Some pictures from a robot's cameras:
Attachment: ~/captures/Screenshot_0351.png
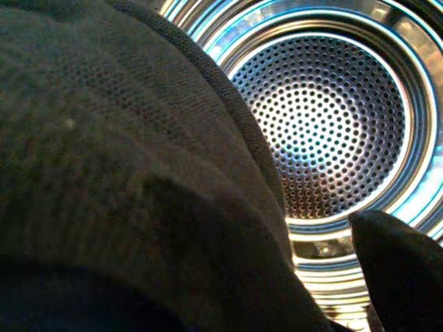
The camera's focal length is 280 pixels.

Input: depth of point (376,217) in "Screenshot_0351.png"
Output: 0.090 metres.
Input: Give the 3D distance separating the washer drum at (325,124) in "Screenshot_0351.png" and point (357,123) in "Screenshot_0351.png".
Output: 0.049 metres.
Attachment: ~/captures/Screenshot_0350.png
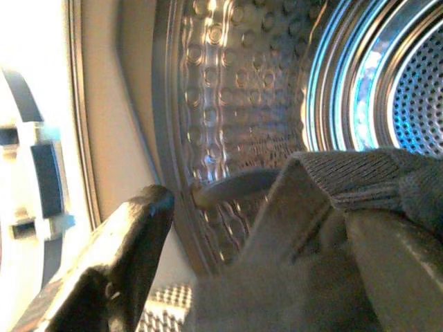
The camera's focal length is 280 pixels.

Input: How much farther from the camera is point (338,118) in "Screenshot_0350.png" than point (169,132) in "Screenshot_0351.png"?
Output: 0.500 metres.
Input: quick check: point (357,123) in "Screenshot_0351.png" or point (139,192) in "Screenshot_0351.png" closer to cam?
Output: Point (139,192) in "Screenshot_0351.png".
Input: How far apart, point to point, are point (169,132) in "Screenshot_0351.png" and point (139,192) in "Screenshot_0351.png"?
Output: 0.018 metres.
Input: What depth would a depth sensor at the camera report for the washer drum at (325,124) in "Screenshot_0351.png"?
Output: 0.454 metres.
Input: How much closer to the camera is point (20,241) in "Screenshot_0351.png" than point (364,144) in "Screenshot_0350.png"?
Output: 0.509 metres.
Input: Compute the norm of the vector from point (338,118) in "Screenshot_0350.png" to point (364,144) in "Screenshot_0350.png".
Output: 0.072 metres.
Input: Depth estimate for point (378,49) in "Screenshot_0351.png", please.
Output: 0.413 metres.
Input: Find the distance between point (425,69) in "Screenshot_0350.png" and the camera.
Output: 0.512 metres.
